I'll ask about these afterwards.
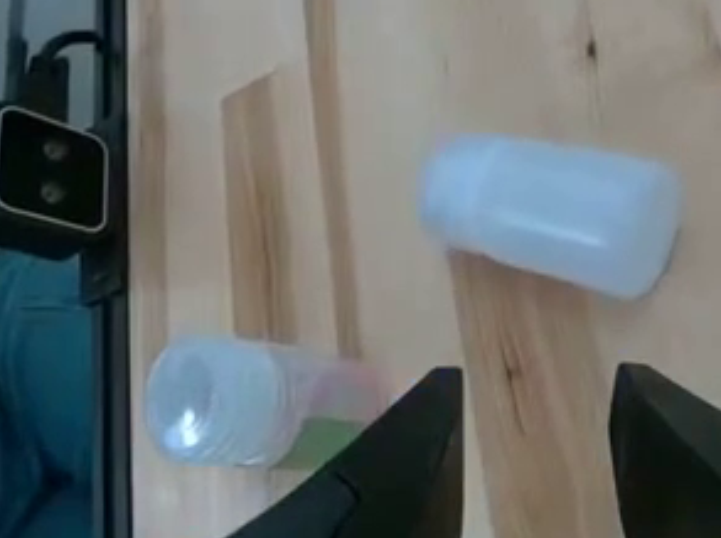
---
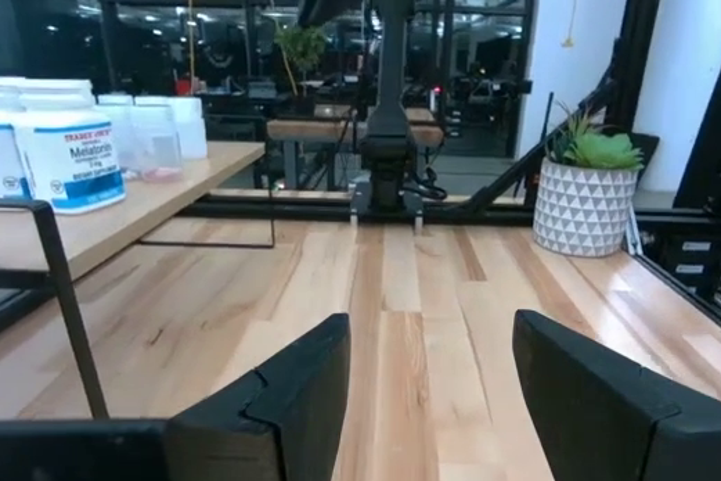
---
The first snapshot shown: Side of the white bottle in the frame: right.
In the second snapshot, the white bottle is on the left.
